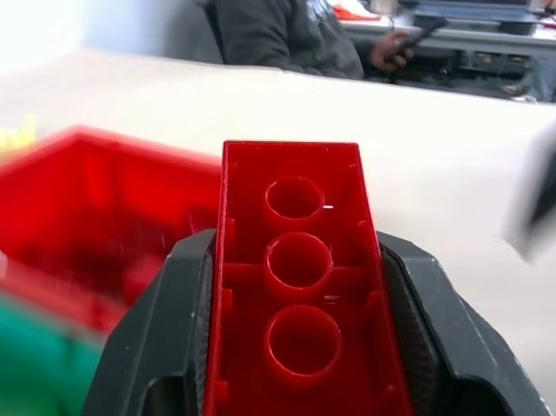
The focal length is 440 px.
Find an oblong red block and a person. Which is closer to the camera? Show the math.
Oblong red block: pixel (303, 294), depth ≈ 8.2 cm
Person: pixel (285, 18), depth ≈ 95.5 cm
Compare the depths: 8.2 < 95.5
Closer: oblong red block
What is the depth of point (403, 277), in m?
0.075
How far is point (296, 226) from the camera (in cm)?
9.2
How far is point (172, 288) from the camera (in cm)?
7.0
